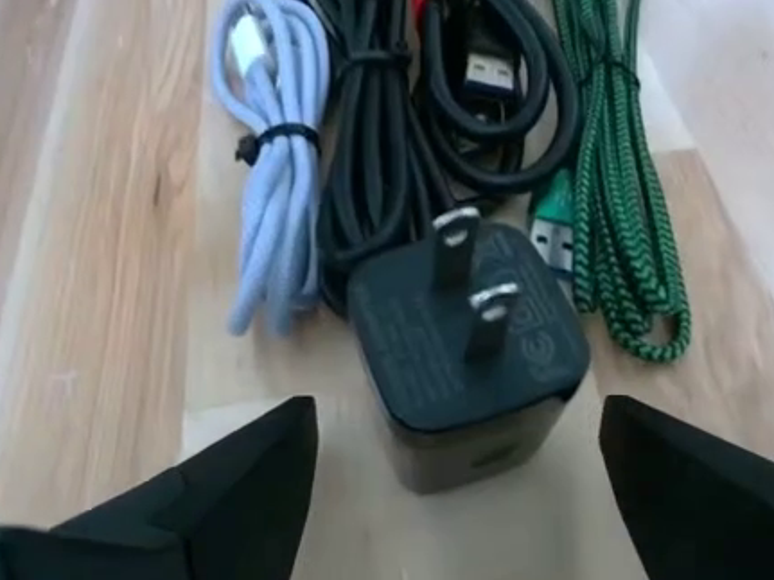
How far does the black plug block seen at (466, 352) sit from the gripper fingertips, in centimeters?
Roughly 2.7 cm.
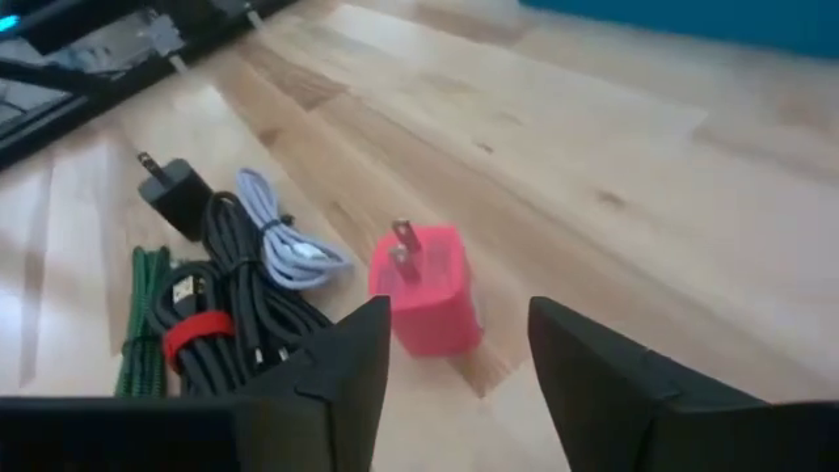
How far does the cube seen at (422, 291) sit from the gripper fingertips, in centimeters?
Roughly 3.6 cm.
